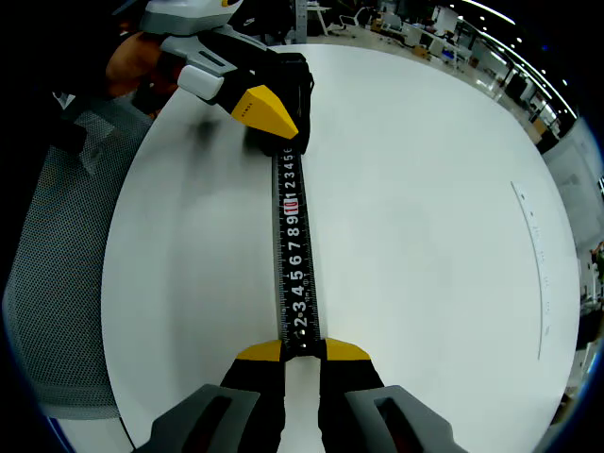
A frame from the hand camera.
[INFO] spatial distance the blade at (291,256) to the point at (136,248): 15.4 centimeters
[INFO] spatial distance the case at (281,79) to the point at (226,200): 10.7 centimeters
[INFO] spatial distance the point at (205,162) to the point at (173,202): 4.9 centimeters
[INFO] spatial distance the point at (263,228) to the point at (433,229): 14.0 centimeters
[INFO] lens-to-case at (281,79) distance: 11.4 centimeters
